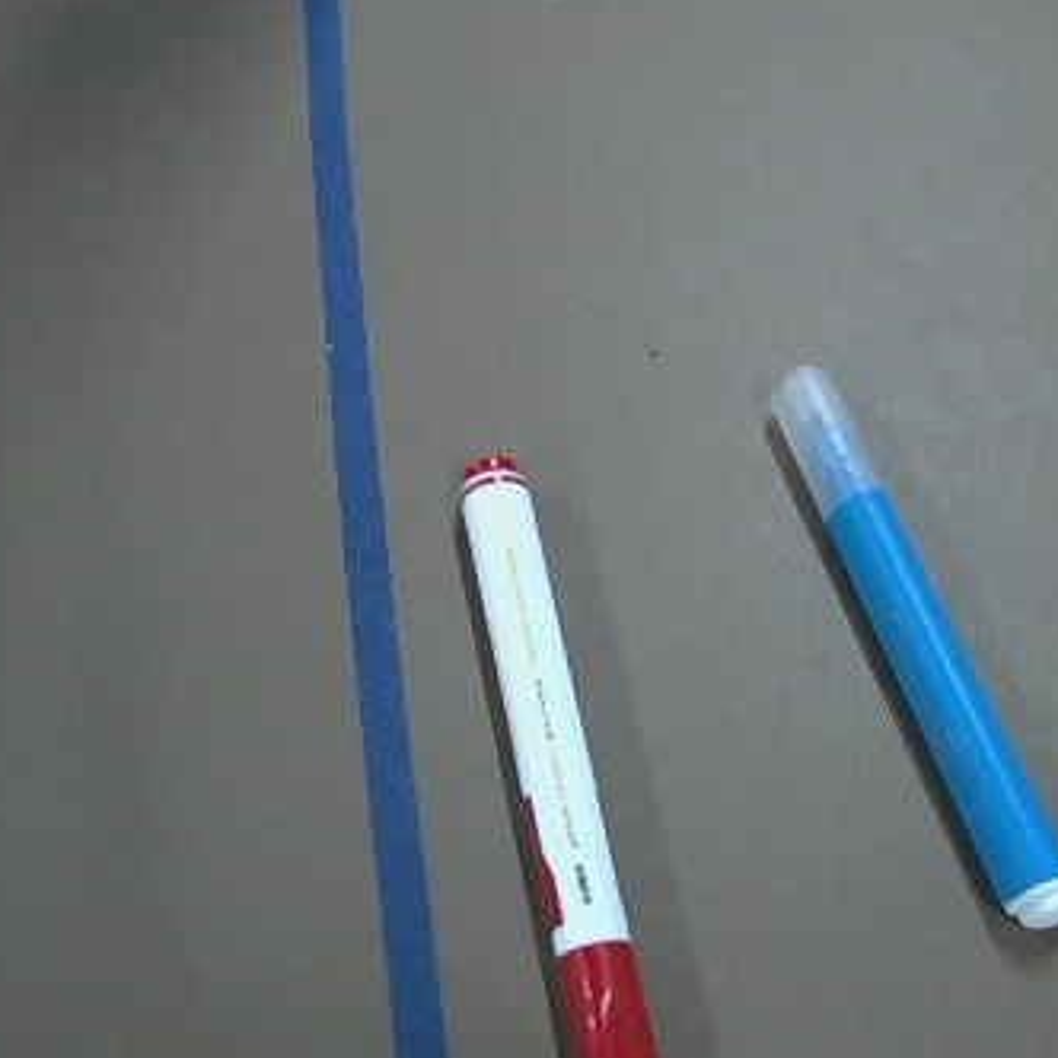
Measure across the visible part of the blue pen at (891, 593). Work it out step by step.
Real size ≈ 13.3 cm
Endpoints: (787, 382), (1056, 924)
Apparent size = sqrt((1056 - 787)^2 + (924 - 382)^2) = 605 px
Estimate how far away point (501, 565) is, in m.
0.318
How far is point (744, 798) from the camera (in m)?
0.303
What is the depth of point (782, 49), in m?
0.399
